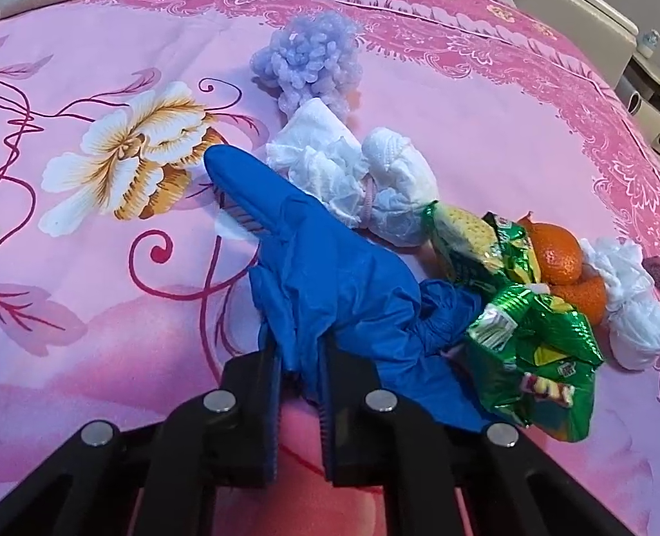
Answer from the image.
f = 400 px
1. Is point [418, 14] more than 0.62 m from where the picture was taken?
no
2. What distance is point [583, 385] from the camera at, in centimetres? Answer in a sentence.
Point [583, 385] has a depth from the camera of 11.2 cm.
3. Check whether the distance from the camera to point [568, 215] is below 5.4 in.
no
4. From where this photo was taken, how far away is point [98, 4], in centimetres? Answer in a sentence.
The depth of point [98, 4] is 25.4 cm.
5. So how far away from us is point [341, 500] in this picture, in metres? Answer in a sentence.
In camera coordinates, point [341, 500] has a depth of 0.110 m.
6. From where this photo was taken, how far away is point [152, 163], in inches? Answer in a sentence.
Point [152, 163] is at a depth of 6.5 in.
